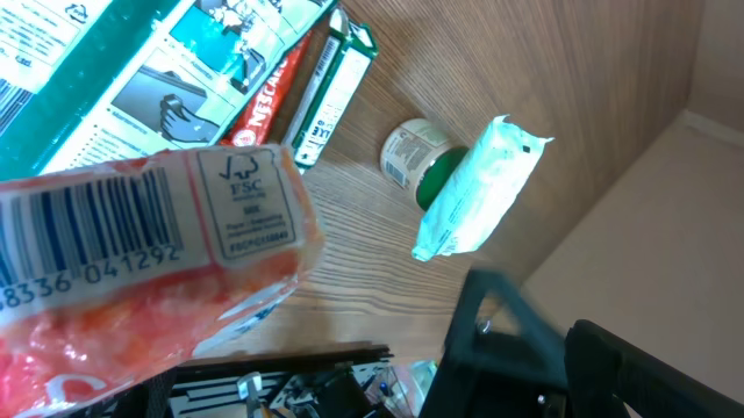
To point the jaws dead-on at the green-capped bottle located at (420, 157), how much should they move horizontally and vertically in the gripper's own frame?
1.6 inches right, then 1.1 inches down
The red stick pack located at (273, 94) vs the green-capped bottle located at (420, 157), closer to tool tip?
The red stick pack
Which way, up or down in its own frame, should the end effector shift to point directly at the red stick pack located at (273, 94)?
Up
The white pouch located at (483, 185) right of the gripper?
Yes
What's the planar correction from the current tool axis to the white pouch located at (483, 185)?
3.2 inches right, then 1.3 inches down
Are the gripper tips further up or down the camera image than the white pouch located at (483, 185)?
Down
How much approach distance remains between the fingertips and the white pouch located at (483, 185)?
7.2 inches
